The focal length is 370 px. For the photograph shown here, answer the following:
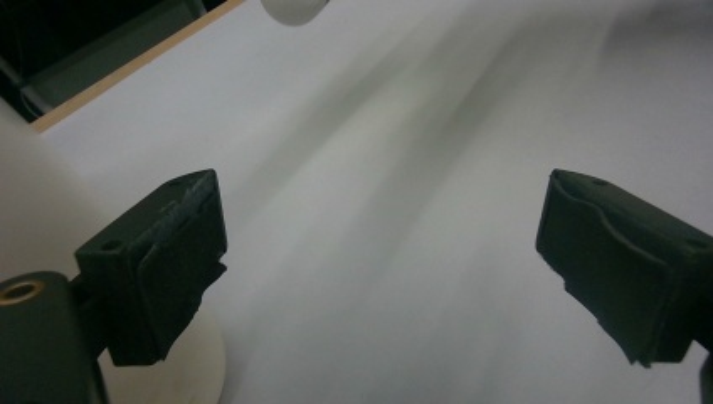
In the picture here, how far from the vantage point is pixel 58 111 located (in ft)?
1.324

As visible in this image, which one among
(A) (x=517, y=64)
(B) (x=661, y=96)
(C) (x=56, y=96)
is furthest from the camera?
(C) (x=56, y=96)

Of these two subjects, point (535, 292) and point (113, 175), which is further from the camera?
point (113, 175)

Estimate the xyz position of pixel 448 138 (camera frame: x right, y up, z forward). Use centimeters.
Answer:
(5.3, 3.7, 21.1)

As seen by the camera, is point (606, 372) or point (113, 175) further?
point (113, 175)

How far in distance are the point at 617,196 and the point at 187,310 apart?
0.096m

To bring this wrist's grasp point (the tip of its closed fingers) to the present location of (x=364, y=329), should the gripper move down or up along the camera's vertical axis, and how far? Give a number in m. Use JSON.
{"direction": "down", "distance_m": 0.049}

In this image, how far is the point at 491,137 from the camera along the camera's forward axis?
0.674 ft

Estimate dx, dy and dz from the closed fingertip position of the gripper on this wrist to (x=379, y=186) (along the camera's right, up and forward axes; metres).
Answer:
(0.002, 0.011, 0.086)

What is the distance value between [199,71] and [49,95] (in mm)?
1457

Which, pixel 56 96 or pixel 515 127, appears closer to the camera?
pixel 515 127

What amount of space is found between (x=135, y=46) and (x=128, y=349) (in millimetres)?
1870

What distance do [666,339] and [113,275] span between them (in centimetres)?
9.8

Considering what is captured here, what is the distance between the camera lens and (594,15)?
10.42 inches

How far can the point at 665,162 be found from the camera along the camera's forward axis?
0.170m

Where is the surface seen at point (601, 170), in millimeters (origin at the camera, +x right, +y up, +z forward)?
(118, 15, 174)

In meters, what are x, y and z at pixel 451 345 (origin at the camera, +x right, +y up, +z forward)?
(0.035, -0.054, 0.136)

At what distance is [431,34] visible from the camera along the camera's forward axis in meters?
0.298

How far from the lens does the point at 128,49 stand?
1.533 meters

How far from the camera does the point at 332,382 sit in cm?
13.6

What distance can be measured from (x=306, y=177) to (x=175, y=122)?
14.8 cm

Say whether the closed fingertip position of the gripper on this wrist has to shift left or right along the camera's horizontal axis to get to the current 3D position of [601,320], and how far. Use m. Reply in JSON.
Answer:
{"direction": "right", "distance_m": 0.043}

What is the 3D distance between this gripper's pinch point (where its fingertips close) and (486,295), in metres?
0.065

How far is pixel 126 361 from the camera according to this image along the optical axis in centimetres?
6.9

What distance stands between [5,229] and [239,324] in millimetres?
93

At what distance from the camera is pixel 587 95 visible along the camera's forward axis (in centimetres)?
21.2

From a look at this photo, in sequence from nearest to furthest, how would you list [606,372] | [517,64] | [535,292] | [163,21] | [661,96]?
1. [606,372]
2. [535,292]
3. [661,96]
4. [517,64]
5. [163,21]
